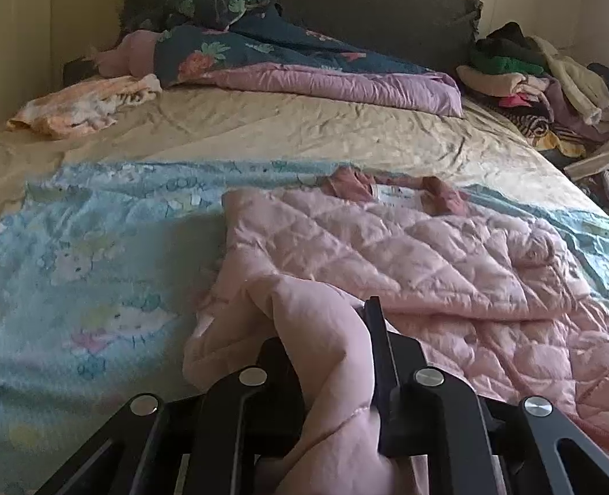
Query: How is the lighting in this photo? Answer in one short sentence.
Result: The lighting is rather dim, with soft shadows across the scene.
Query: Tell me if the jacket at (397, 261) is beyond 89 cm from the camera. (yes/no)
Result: No
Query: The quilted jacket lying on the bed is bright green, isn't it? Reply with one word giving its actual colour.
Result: Pink
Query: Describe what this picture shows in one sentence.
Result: A black gripper holds part of a pink quilted jacket lying on a blue printed sheet on a bed, with more fabric and a pile of clothes in the background.
